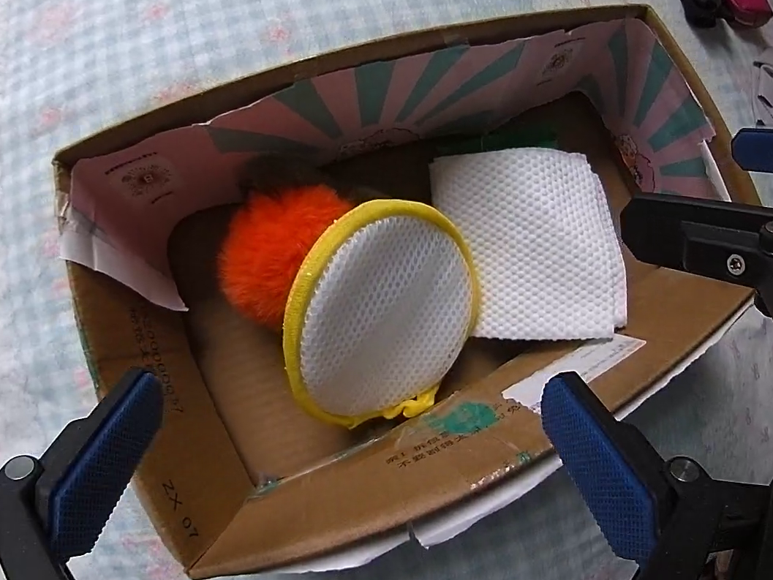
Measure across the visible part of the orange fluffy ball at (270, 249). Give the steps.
Real span ≈ 6.5 cm
Edge pixels: (235, 309), (308, 185)
Apparent span = √((308 - 235)² + (309 - 185)²) = 144 px
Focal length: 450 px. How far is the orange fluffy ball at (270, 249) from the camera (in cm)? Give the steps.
Distance from the camera = focal length × real span / apparent span = 450 × 6.5 / 144 = 20.3 cm
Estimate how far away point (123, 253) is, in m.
0.183
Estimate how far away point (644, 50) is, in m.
0.209
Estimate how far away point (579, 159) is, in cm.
22.3
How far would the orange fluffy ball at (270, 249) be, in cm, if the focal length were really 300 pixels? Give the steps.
Distance from the camera = focal length × real span / apparent span = 300 × 6.5 / 144 = 13.5 cm
